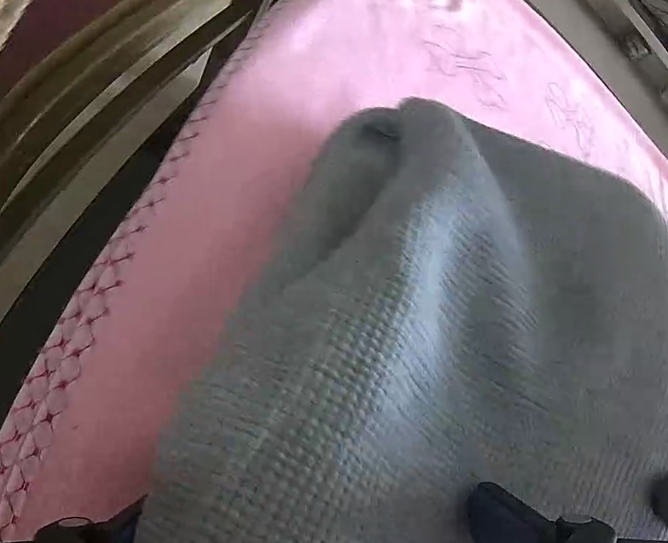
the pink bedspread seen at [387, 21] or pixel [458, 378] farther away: the pink bedspread seen at [387, 21]
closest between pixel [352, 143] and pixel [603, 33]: pixel [352, 143]
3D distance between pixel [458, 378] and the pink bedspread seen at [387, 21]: 23 cm
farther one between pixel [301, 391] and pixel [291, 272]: pixel [291, 272]
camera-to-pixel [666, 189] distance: 48 cm
